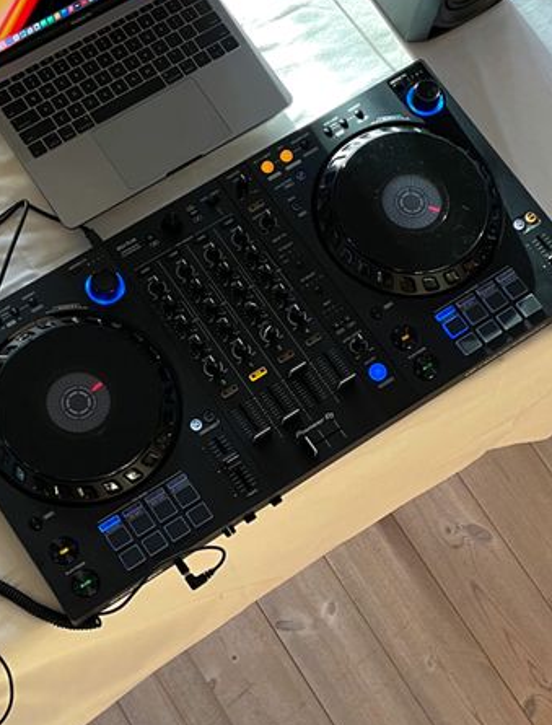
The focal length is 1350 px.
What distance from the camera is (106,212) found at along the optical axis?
1437 millimetres

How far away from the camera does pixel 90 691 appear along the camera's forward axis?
4.46ft

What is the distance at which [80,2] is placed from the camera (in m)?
1.44

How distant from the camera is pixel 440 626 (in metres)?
2.10

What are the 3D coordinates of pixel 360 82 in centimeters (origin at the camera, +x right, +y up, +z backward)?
(9, 31, -153)

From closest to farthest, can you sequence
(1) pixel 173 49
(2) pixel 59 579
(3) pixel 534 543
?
(2) pixel 59 579
(1) pixel 173 49
(3) pixel 534 543

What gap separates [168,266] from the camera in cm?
136

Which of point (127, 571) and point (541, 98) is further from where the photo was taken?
point (541, 98)

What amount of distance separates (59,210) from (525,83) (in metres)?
0.54

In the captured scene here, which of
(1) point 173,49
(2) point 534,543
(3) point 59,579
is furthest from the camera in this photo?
(2) point 534,543

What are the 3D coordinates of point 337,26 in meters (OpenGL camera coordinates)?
(0.07, 0.38, -1.55)

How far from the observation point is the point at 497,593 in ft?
6.99

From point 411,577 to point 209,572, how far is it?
85cm

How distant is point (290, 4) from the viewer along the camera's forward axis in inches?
61.0

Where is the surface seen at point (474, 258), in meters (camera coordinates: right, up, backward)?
(0.20, 0.10, -1.38)

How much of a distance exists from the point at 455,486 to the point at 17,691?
1050mm

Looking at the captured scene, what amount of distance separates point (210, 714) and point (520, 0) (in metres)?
1.10

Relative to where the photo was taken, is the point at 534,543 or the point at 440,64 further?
the point at 534,543

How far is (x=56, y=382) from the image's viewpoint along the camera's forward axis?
1.28 metres

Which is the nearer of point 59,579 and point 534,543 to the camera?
point 59,579

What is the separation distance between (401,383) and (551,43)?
48 cm

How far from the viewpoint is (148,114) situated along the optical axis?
4.75 feet

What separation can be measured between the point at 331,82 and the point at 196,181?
0.20 metres
